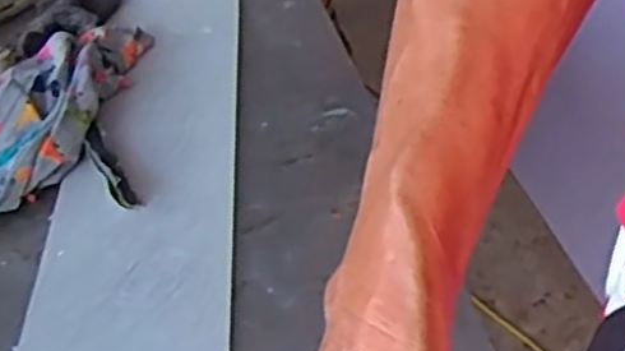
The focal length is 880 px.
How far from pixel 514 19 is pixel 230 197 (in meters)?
0.345

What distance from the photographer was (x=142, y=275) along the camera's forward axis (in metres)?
0.580

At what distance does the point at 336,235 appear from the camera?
588mm

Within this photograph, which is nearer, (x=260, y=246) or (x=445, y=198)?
(x=445, y=198)

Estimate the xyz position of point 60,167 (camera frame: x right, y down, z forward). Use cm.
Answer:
(-19.6, -0.6, 67.5)

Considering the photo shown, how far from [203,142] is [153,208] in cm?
8.4

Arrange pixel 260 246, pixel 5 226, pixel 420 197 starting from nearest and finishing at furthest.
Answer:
pixel 420 197
pixel 260 246
pixel 5 226

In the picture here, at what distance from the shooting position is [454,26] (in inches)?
12.55

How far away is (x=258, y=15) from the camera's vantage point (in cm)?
84.2

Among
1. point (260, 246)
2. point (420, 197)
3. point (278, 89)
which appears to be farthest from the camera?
point (278, 89)

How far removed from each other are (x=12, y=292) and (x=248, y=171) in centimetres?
19.0

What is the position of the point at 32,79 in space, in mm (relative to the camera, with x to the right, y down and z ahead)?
(-238, -81, 738)

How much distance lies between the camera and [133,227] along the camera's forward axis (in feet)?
2.039

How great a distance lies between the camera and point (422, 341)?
296 millimetres

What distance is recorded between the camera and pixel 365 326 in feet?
0.997

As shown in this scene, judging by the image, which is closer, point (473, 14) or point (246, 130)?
point (473, 14)

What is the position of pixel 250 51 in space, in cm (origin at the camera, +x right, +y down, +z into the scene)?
(-5.6, -11.1, 79.4)

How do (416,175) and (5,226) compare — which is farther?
(5,226)

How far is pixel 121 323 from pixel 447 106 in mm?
311

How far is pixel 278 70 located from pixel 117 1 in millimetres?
237

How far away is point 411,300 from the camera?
297mm

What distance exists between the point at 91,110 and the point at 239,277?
0.752 ft

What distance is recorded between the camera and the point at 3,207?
0.648m
